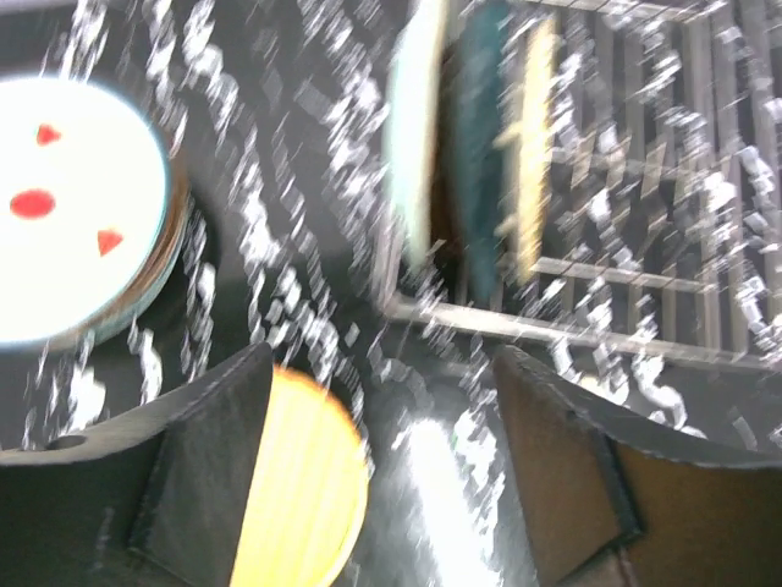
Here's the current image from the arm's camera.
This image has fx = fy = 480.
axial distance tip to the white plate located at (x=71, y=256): 16.7 cm
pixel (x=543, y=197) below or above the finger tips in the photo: above
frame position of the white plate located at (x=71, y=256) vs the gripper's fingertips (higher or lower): higher
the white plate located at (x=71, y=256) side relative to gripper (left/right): left
